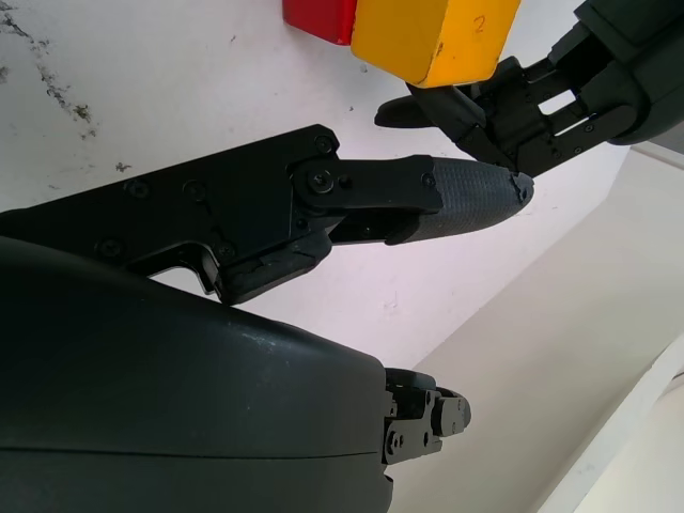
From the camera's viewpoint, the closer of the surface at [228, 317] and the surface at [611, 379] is the surface at [228, 317].
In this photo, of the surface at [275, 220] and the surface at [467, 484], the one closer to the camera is the surface at [275, 220].
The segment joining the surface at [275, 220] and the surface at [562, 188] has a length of 70.0 centimeters.
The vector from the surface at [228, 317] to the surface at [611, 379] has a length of 85.6 centimeters.
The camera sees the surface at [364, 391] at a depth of 9.2 centimeters.
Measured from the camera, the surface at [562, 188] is 67.5 centimeters away.
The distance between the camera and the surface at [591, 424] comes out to 70.4 centimeters.
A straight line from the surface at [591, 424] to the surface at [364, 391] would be 77.6 centimeters long.
